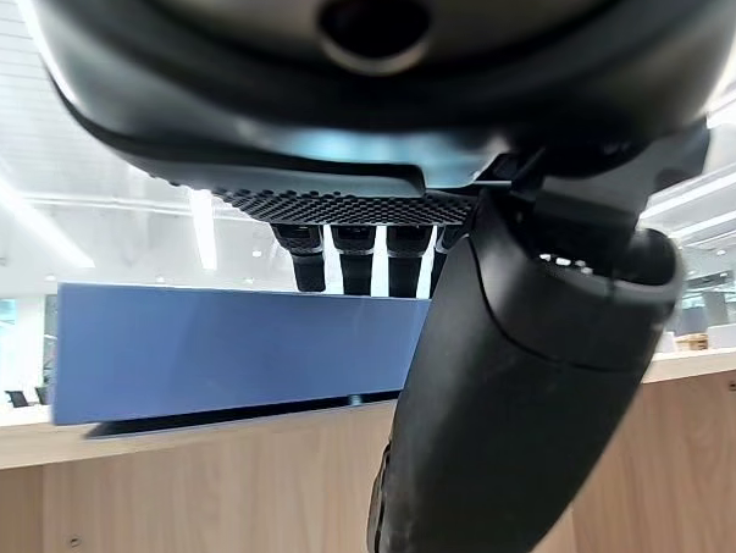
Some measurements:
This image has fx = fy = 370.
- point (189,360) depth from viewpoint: 4.1 inches
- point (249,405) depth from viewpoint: 4.4 inches
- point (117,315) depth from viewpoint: 4.0 inches
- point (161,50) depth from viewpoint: 2.0 inches
